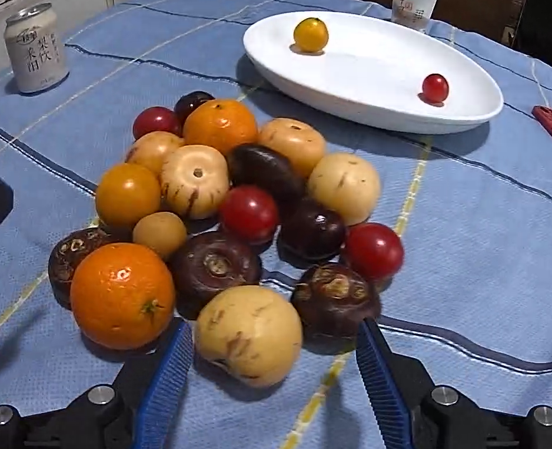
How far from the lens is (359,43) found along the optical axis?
385 millimetres

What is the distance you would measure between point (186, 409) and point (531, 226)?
25.1 cm

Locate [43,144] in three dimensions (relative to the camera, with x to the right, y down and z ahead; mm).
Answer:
(-191, -67, 250)

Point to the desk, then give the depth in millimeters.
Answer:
[478, 256], 197 millimeters

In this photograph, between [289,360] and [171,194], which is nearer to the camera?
[289,360]

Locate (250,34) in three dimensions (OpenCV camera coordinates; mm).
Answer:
(-24, -183, 314)

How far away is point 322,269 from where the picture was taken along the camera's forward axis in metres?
0.161

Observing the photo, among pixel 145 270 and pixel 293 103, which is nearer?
pixel 145 270

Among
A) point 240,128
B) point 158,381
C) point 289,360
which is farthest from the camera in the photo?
point 240,128

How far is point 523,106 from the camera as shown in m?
0.357

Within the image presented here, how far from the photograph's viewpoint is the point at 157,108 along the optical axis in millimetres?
234

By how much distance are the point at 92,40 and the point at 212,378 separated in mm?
462

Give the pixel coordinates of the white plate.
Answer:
[461, 114]

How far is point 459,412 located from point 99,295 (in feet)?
0.408

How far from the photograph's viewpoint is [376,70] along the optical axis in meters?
0.346

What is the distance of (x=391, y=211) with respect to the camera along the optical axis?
217 mm

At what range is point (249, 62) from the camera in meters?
0.343

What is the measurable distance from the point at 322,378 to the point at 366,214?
9.2 centimetres

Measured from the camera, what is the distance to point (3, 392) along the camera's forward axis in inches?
4.80
